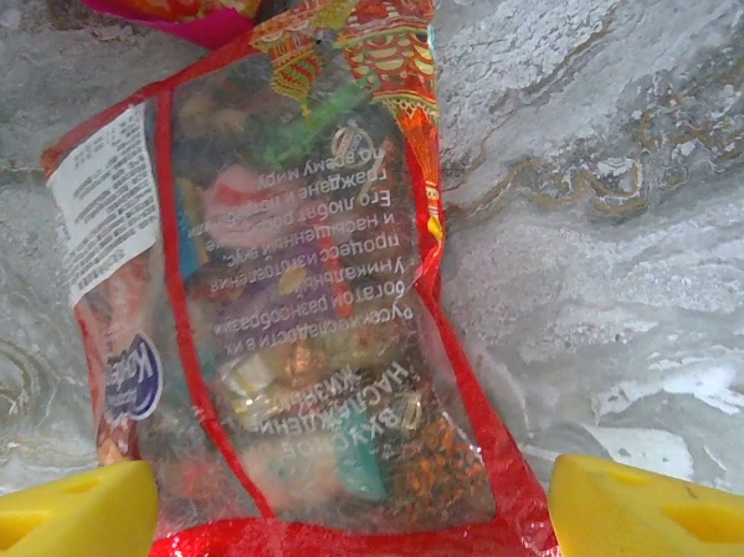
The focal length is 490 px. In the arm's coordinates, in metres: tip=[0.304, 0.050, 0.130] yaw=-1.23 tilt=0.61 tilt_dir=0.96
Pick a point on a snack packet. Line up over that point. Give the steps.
Snack packet: pixel (251, 207)
Where the gripper would land: (429, 416)
Error right in the picture ~ -0.061 m
Error up in the picture ~ 0.071 m
Picture right, in the arm's axes = (cos(yaw), sin(yaw)) = (cos(-1.23), sin(-1.23)) = (0.334, -0.942)
Picture up, in the arm's axes = (-sin(yaw), cos(yaw)) = (0.942, 0.334)
Move = error right * picture right + error up * picture up = -0.061 * (0.334, -0.942) + 0.071 * (0.942, 0.334) = (0.047, 0.081) m
Goal = tip + move = (0.304, 0.050) + (0.047, 0.081) = (0.351, 0.131) m
Distance to move = sqrt(0.047**2 + 0.081**2) = 0.094 m
Lined up already (within 0.02 m)? 0.094 >= 0.02, so no
